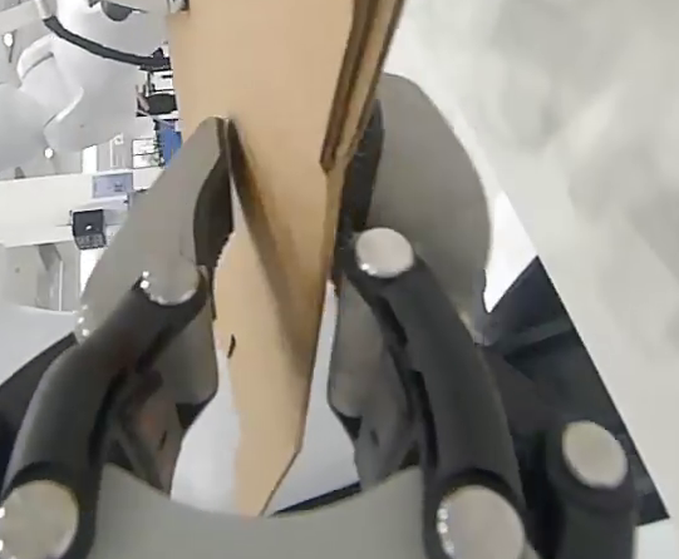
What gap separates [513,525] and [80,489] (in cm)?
4.4

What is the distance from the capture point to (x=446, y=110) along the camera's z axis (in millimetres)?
329

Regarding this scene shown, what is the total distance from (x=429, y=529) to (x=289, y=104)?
0.066 metres

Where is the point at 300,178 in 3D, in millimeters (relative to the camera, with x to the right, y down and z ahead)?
(-5, -17, 107)

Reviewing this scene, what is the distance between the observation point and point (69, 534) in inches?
2.45

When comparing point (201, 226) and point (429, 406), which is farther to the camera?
point (201, 226)

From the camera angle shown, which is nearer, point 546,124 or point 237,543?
point 237,543

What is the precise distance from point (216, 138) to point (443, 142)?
4.7 cm

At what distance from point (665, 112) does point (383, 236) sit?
0.148 metres

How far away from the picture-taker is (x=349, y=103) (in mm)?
89

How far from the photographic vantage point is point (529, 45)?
250mm

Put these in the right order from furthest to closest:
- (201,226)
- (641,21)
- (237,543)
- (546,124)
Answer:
(546,124) > (641,21) > (201,226) > (237,543)

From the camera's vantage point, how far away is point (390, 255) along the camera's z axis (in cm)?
9.3

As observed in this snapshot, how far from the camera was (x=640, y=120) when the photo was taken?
8.15 inches

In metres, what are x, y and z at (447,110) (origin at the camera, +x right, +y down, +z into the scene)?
(0.063, -0.090, 0.326)

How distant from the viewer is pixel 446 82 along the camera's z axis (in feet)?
1.052

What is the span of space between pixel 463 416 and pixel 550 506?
0.013 meters

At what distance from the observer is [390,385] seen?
0.090 meters

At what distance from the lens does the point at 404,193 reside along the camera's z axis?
10.8 cm

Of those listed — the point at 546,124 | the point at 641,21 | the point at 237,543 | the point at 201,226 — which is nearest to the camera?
the point at 237,543

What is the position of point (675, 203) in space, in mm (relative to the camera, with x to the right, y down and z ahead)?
(106, -25, 203)

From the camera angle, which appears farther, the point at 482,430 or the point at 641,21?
the point at 641,21

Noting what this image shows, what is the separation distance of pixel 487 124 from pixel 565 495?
0.241m
